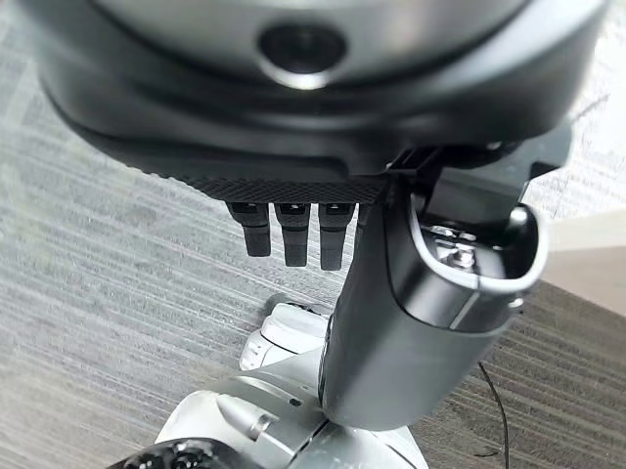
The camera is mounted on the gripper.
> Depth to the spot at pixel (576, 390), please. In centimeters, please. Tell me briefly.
Looks like 57.9 cm.
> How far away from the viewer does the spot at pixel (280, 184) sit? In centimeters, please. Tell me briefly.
Around 8.2 cm.
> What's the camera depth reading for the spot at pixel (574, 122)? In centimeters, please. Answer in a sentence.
I'd estimate 57.7 cm.
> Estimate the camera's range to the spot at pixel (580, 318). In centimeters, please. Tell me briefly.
Looks like 57.1 cm.
